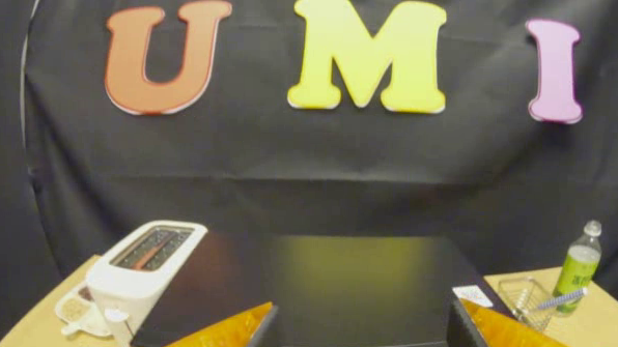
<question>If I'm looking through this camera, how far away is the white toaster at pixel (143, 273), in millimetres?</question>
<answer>About 378mm from the camera.</answer>
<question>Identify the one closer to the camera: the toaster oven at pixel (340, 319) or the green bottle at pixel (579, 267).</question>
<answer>Looks like the toaster oven.</answer>
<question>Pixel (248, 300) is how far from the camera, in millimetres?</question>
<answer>Roughly 289mm.</answer>
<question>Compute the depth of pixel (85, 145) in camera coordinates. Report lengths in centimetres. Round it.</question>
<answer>About 77cm.</answer>
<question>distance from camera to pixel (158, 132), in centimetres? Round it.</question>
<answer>About 76cm from the camera.</answer>
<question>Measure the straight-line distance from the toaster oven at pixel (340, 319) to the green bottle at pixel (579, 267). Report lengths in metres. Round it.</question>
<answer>Somewhere around 0.41m.</answer>
